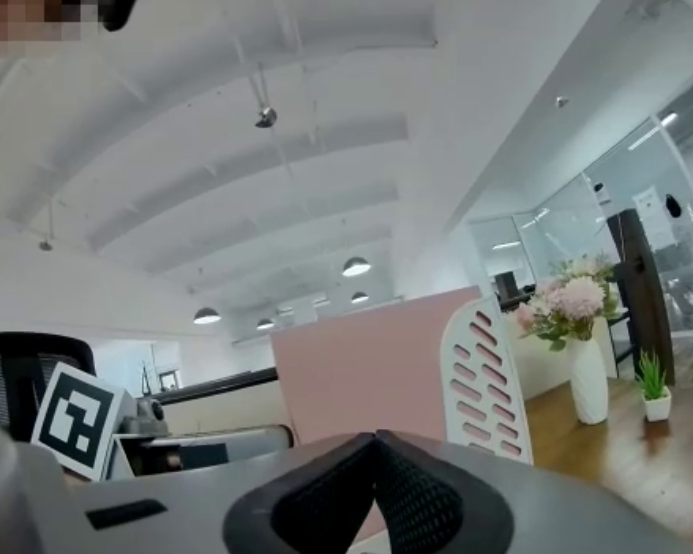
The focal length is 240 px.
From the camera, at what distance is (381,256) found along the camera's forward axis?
20.779 feet

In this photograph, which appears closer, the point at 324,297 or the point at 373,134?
the point at 373,134

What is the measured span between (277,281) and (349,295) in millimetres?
2024

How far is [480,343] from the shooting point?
0.223 metres

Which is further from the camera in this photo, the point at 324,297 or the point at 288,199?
the point at 324,297

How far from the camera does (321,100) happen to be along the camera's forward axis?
8.279ft

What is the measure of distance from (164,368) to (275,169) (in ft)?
18.986

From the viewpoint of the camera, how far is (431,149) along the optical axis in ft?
8.681

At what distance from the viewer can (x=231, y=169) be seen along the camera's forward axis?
316.6 cm

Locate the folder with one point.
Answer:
[367, 355]

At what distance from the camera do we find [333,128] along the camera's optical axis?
297.8 centimetres

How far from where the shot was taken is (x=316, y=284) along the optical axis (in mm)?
6963

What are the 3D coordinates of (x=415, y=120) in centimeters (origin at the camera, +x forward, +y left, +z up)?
(280.6, -83.7, 206.2)

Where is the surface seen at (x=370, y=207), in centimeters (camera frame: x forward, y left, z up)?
(460.2, -44.0, 135.5)

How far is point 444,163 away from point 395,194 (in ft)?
6.677

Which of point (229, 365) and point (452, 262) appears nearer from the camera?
point (452, 262)

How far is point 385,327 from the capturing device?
0.733ft

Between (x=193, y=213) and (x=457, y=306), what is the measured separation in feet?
14.572
